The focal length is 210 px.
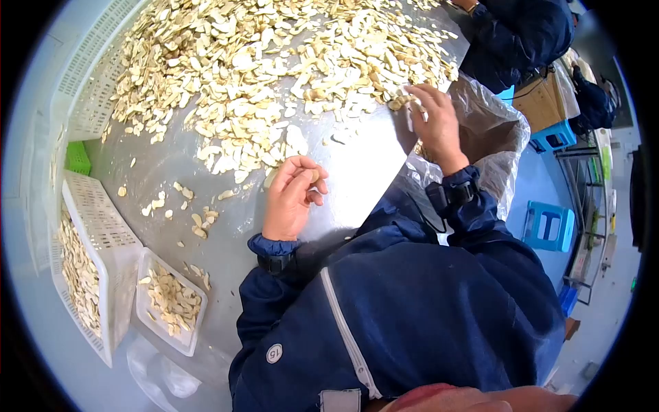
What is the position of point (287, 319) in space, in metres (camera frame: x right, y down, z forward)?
(-0.049, 0.163, 0.250)

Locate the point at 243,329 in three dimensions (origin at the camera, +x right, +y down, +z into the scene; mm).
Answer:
(-145, 235, 307)

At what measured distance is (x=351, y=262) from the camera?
0.265 meters

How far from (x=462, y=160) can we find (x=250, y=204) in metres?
0.394

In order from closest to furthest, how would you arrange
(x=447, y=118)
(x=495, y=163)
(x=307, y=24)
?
(x=447, y=118), (x=307, y=24), (x=495, y=163)

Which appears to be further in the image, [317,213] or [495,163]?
[495,163]

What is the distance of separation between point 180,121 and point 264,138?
212mm

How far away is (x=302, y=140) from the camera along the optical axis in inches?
14.76

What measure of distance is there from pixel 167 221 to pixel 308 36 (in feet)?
1.682

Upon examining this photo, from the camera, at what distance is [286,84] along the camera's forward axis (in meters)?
0.368

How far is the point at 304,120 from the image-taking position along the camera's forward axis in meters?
0.374

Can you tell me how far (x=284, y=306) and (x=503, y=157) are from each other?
683 mm

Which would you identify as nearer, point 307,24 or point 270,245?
point 270,245

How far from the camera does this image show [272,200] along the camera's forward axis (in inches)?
12.14

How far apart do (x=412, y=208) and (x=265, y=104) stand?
0.379 m

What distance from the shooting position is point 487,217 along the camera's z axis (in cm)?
29.8

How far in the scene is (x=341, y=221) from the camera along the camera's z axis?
0.385 metres

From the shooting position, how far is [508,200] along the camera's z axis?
426 millimetres

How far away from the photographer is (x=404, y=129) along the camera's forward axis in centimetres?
38.9

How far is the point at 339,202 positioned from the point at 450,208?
0.689 feet

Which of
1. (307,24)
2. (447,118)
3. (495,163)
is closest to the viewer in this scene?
(447,118)

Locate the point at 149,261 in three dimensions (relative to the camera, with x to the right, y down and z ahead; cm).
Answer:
(-41.9, 15.0, 36.2)

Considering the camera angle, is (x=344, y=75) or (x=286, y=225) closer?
(x=286, y=225)
